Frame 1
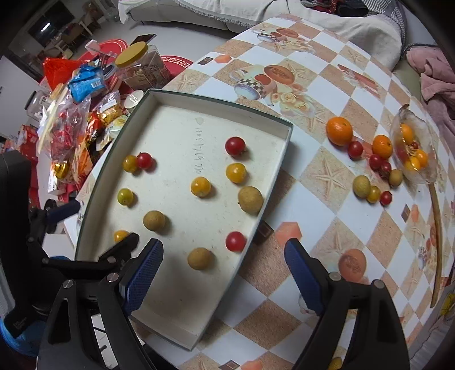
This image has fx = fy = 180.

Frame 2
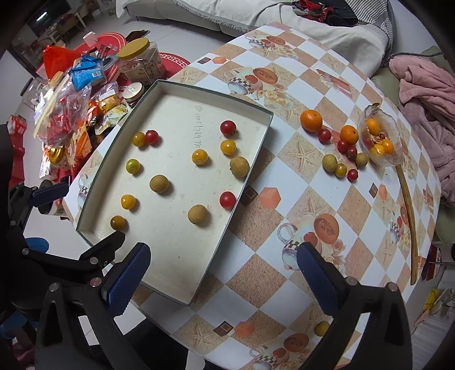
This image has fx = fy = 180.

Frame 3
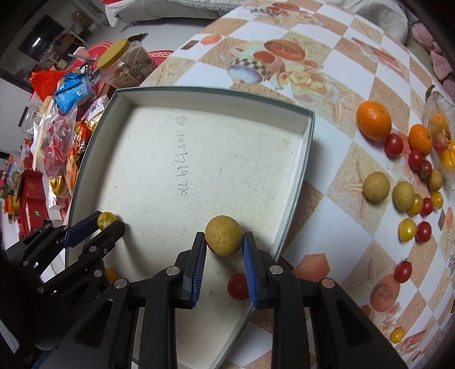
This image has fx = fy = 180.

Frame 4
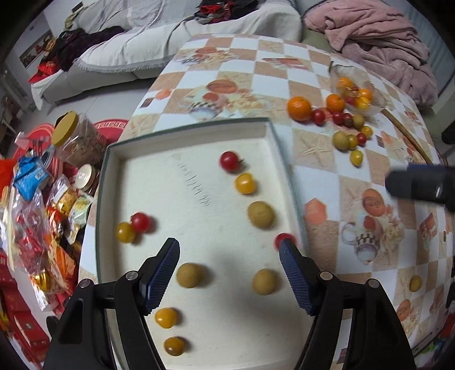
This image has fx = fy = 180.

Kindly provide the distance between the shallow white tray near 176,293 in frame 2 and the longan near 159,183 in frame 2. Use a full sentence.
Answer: The distance from the shallow white tray near 176,293 in frame 2 to the longan near 159,183 in frame 2 is 151 mm.
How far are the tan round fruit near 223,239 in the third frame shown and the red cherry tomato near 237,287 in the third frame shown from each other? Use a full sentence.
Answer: The straight-line distance between the tan round fruit near 223,239 in the third frame shown and the red cherry tomato near 237,287 in the third frame shown is 44 mm.
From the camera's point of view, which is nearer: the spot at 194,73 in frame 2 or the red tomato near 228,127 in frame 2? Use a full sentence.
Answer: Of the red tomato near 228,127 in frame 2 and the spot at 194,73 in frame 2, the one nearer the lens is the red tomato near 228,127 in frame 2.
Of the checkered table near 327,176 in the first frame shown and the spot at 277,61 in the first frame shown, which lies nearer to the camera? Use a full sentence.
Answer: From the camera's viewpoint, the closer of the checkered table near 327,176 in the first frame shown and the spot at 277,61 in the first frame shown is the checkered table near 327,176 in the first frame shown.
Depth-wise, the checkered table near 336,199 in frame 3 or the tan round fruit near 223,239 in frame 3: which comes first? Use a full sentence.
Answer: In the depth comparison of the checkered table near 336,199 in frame 3 and the tan round fruit near 223,239 in frame 3, the closer one is the tan round fruit.
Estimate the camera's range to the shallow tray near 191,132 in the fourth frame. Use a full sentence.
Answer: The shallow tray near 191,132 in the fourth frame lies at roughly 197 mm from the camera.
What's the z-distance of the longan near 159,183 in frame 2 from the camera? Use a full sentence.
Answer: The longan near 159,183 in frame 2 has a depth from the camera of 221 mm.
